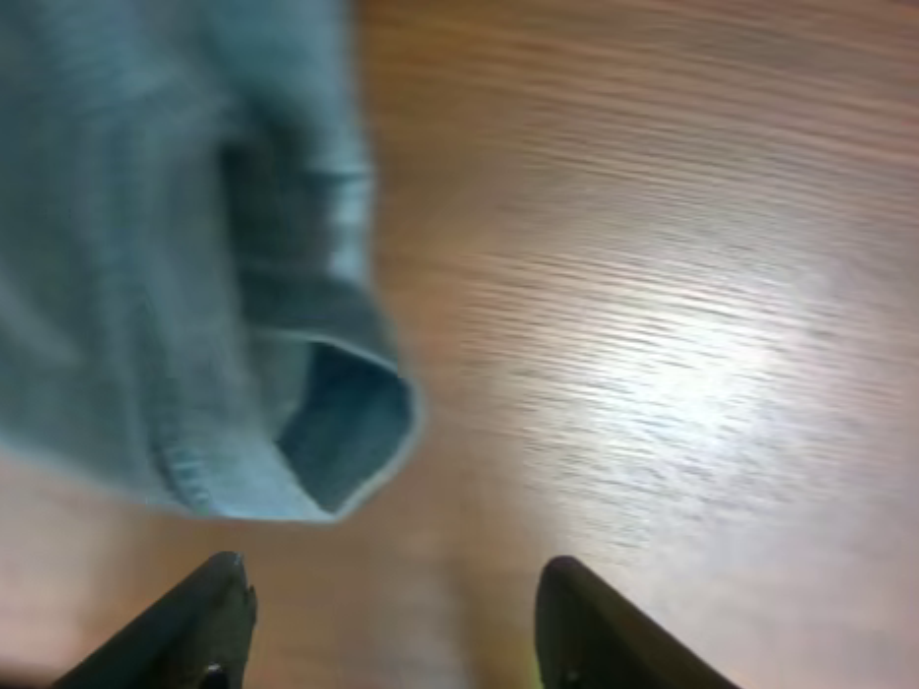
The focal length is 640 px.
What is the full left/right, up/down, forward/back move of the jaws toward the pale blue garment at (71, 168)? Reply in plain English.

7.4 cm left, 4.9 cm up and 7.8 cm forward, relative to the hand.

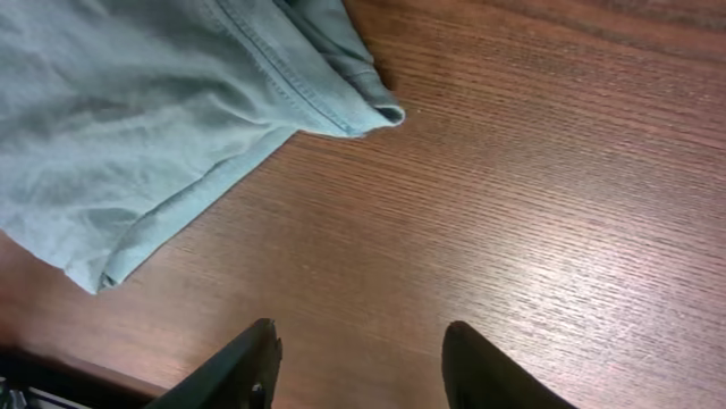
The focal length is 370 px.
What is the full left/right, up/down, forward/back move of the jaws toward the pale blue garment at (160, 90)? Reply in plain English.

10.3 cm left, 4.6 cm up and 12.3 cm forward, relative to the hand.

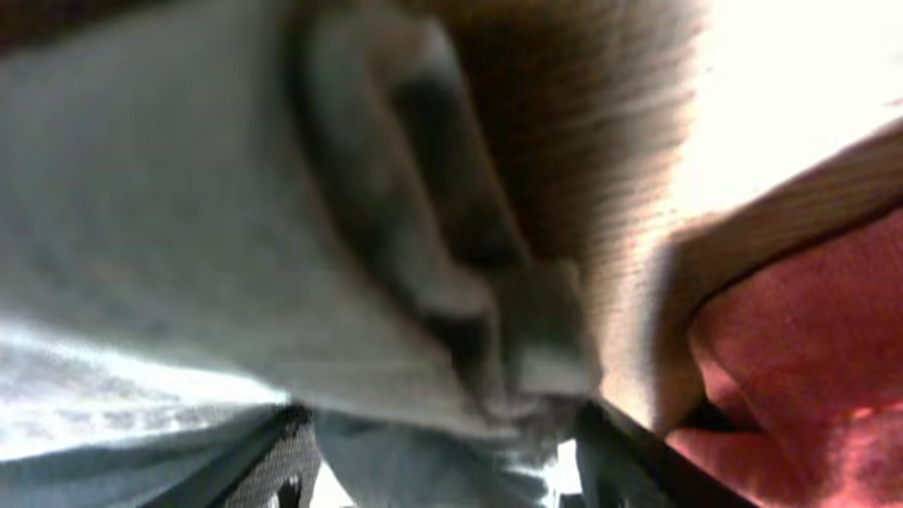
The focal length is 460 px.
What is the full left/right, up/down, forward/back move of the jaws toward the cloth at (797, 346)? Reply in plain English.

4.3 cm right, 3.8 cm up and 2.6 cm back, relative to the hand.

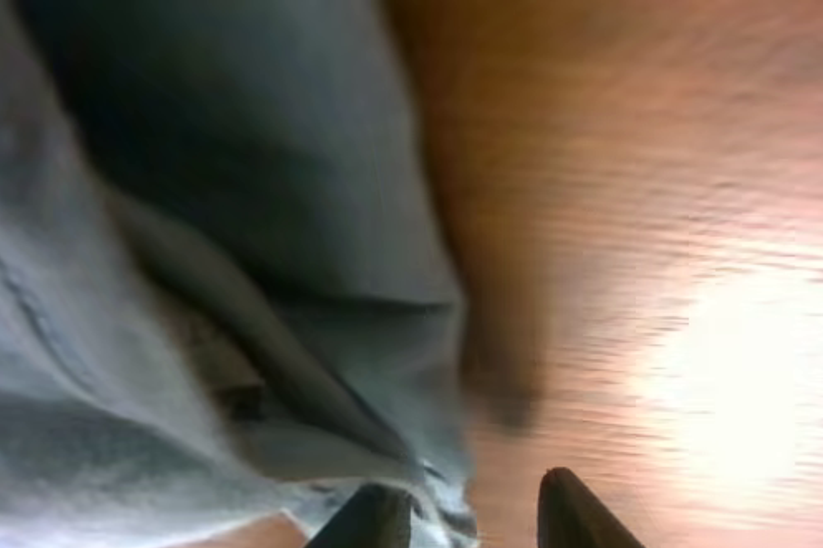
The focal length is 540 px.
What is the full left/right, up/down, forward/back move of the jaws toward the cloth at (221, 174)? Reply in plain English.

3.5 cm left, 5.6 cm up and 0.3 cm forward, relative to the hand.

